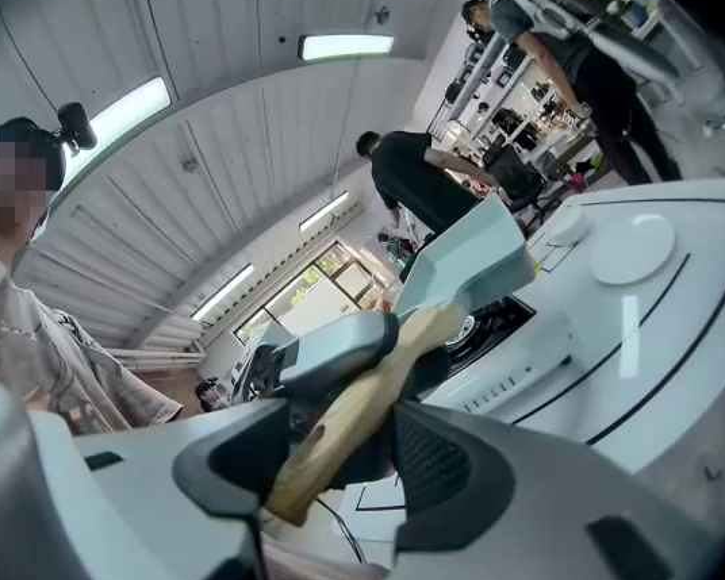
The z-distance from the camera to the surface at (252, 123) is 147.0 centimeters.
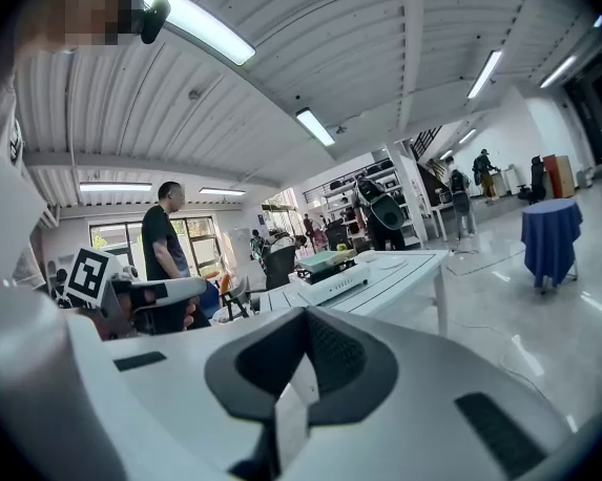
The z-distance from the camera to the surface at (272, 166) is 353.6 centimeters.
